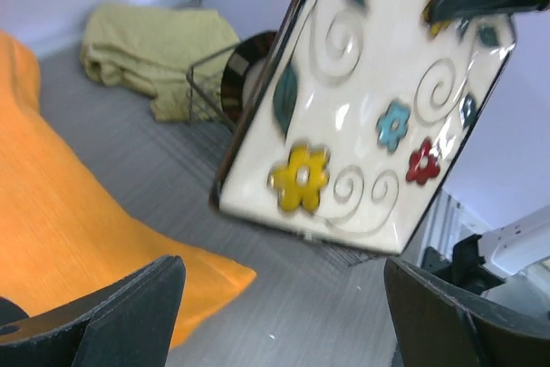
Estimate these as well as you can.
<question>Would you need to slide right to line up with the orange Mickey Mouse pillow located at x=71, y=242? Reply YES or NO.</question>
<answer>NO.</answer>
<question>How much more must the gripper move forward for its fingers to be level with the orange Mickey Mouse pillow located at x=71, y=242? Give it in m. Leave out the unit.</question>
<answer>0.084</answer>
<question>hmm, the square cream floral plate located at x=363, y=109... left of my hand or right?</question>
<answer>right</answer>
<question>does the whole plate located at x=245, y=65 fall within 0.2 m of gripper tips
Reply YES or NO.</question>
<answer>NO.</answer>
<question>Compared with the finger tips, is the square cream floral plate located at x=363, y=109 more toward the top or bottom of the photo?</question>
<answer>Top.</answer>
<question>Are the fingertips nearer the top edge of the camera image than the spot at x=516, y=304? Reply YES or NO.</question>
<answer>YES.</answer>
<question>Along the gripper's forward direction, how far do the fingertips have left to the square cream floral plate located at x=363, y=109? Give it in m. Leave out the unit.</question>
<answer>0.117</answer>
